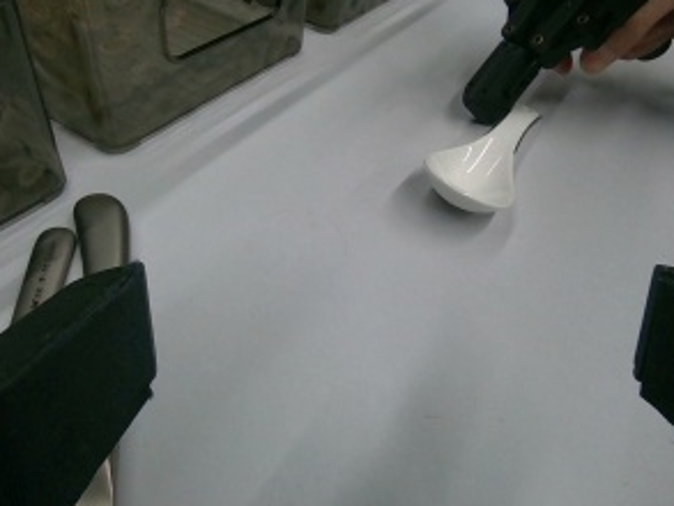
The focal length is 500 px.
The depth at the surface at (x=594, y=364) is 18.2 cm.
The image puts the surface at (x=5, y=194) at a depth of 17.9 cm.
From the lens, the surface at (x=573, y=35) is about 24.9 cm away.
